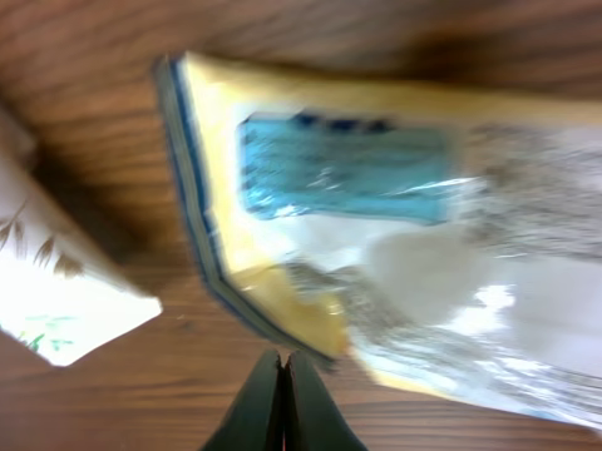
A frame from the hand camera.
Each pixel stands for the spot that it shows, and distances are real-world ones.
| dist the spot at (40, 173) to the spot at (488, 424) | 24.6 cm |
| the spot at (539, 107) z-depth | 12.4 cm |
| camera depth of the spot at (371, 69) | 13.2 cm |
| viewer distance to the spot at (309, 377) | 7.8 cm |
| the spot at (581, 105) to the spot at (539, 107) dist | 1.2 cm |
